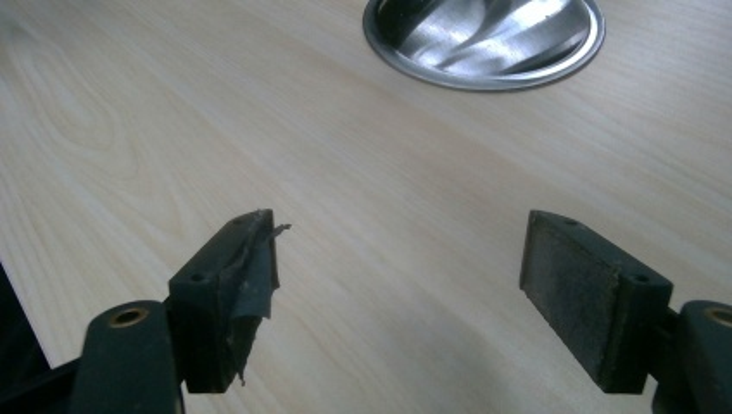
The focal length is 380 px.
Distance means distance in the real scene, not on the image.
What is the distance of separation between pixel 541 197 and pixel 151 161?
19.0 cm

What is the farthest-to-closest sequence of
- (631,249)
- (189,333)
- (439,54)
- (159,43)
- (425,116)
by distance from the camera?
(159,43) → (439,54) → (425,116) → (631,249) → (189,333)

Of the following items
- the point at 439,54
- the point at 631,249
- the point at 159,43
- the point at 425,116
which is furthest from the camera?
the point at 159,43

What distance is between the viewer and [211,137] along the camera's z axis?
0.199 m

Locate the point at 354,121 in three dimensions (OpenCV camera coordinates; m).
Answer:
(-0.006, -0.045, 0.197)

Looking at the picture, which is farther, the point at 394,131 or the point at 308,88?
the point at 308,88

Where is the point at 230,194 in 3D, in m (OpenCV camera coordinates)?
(-0.063, -0.006, 0.176)

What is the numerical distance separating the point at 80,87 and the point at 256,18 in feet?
0.393

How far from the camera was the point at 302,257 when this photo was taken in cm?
15.5

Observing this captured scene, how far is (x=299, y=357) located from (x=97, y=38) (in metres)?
0.270

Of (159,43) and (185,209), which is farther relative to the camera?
(159,43)

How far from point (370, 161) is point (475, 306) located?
0.269ft

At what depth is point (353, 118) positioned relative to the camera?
19.8 cm

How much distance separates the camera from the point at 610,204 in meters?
0.159

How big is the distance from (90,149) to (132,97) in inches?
1.62

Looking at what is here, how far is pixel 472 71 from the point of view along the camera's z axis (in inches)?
8.16

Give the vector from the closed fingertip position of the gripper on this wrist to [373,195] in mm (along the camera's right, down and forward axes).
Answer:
(-5, -11, 57)

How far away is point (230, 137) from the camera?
0.648 ft

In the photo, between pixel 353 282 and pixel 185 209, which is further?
pixel 185 209

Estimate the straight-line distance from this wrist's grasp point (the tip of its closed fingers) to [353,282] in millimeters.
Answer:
44

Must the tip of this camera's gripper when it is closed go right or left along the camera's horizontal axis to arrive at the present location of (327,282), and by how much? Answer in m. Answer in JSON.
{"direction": "left", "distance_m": 0.024}

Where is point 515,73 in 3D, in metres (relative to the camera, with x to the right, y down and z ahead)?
(0.082, -0.073, 0.204)

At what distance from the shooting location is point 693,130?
0.178 m

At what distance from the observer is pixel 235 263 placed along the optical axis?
0.073 m

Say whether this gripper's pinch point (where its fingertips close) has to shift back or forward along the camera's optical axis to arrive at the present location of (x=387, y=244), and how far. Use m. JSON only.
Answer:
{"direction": "forward", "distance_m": 0.043}

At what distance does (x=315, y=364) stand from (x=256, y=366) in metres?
0.021

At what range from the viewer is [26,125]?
216 millimetres
